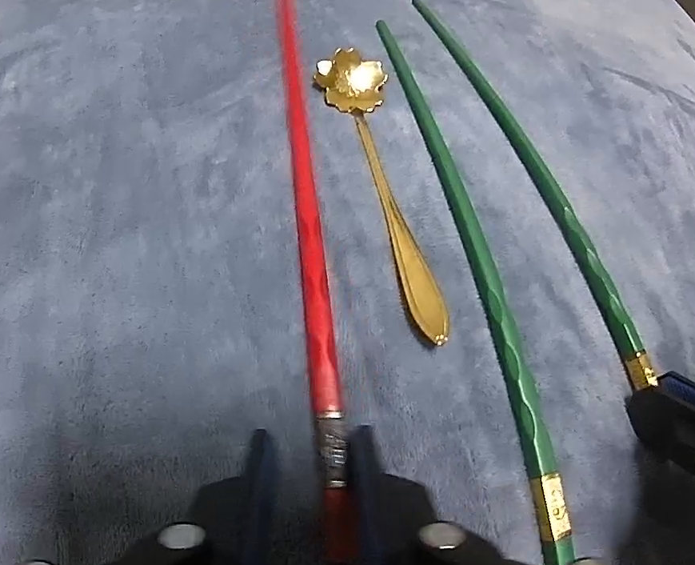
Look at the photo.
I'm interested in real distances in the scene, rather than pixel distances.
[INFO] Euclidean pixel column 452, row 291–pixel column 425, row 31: 14.2 cm
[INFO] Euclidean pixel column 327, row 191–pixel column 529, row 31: 18.0 cm
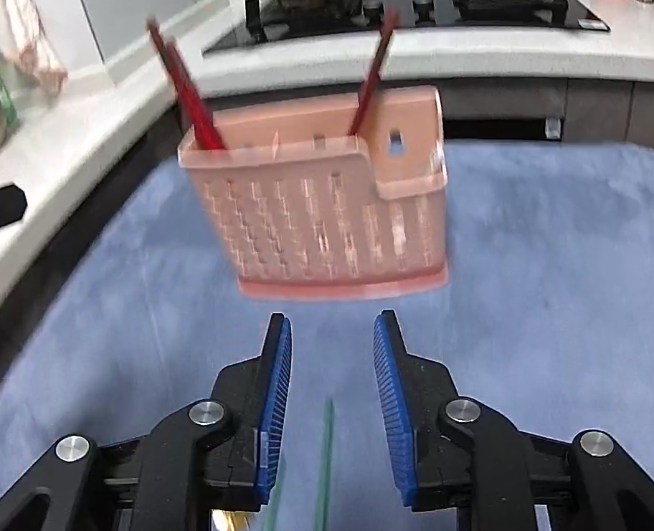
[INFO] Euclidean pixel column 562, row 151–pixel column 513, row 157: 6.3 cm
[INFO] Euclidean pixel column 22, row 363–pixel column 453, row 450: 46.8 cm
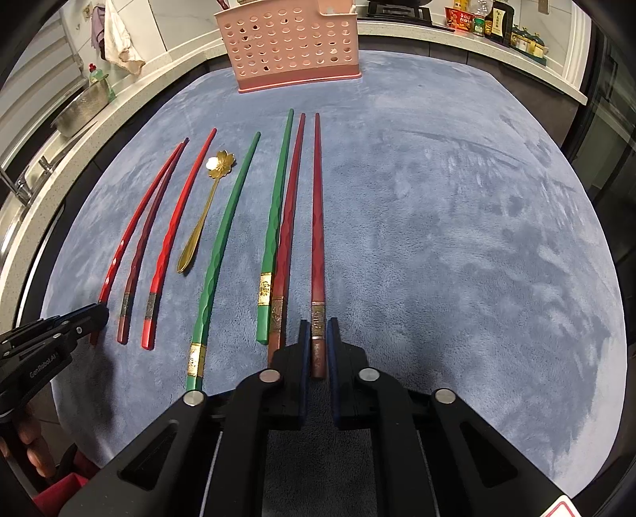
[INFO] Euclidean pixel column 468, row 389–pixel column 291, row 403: 9.4 cm
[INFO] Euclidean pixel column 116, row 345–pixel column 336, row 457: 17.3 cm
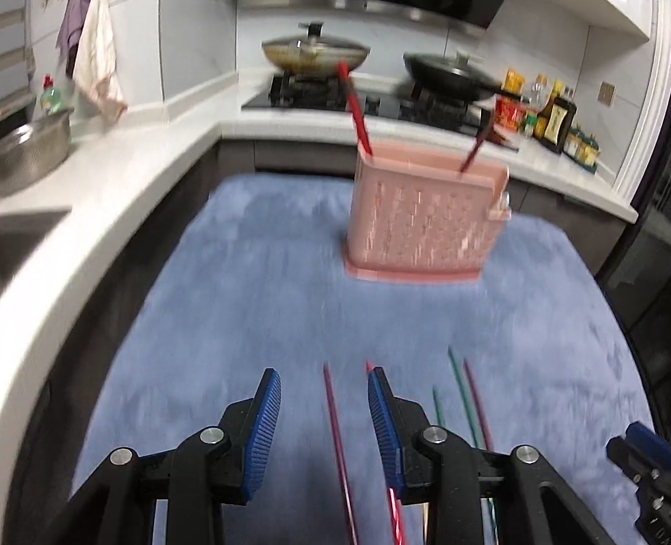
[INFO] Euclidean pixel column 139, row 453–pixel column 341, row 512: 17.6 cm
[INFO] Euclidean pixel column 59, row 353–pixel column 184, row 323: 15.4 cm
